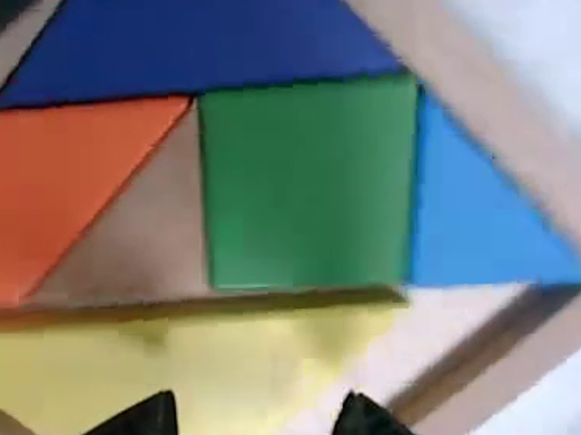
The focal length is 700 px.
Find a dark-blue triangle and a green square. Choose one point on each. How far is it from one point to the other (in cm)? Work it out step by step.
Dark-blue triangle: at (170, 13), depth: about 12.6 cm
Green square: at (309, 164), depth: about 13.5 cm
Difference across the image: about 3.6 cm
Depth difference = 13.5 - 12.6 = 0.9 cm
Straight-line distance = sqrt(difference across the image^2 + depth difference^2) = sqrt(3.6^2 + 0.9^2) = 3.7 cm
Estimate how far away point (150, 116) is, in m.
0.133
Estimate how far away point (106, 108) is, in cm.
13.2
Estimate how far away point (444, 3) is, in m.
0.125
